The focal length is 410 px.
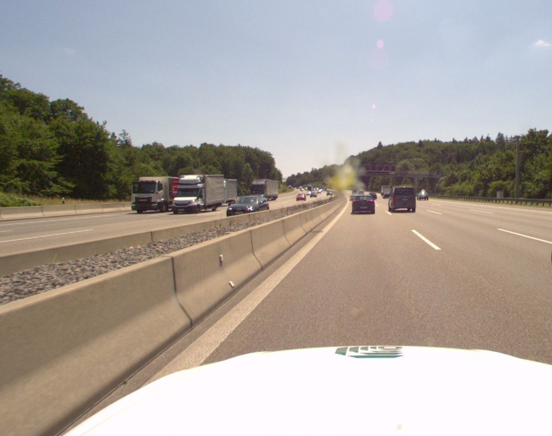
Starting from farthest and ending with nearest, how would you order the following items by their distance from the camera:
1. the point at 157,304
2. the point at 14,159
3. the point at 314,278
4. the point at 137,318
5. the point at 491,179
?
the point at 491,179, the point at 14,159, the point at 314,278, the point at 157,304, the point at 137,318

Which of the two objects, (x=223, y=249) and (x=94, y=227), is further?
(x=94, y=227)

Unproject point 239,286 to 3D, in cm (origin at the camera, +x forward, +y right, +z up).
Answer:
(700, -49, -108)

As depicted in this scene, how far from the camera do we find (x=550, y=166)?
44.2 meters

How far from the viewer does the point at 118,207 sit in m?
44.2

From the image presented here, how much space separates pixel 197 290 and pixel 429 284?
353cm

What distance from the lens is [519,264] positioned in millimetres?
7589

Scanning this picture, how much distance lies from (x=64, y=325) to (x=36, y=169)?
62929 mm

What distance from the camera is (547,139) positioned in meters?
52.4

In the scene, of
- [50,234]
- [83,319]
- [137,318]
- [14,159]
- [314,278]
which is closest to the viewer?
[83,319]

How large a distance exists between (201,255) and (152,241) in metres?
3.44

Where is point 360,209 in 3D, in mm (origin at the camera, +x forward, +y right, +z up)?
(27763, 5985, 544)

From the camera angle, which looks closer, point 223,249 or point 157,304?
point 157,304

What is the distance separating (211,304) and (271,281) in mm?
1806

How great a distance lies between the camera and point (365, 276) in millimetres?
7302

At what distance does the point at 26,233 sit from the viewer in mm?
19828

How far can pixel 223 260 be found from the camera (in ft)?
22.3

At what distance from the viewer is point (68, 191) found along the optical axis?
62856 mm

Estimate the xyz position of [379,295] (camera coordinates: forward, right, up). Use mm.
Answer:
(5986, 1578, -1137)

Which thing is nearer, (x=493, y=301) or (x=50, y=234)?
(x=493, y=301)

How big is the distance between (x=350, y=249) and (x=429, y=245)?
90.7 inches

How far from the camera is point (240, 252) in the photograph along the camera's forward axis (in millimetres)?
7709

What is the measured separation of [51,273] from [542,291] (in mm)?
6481
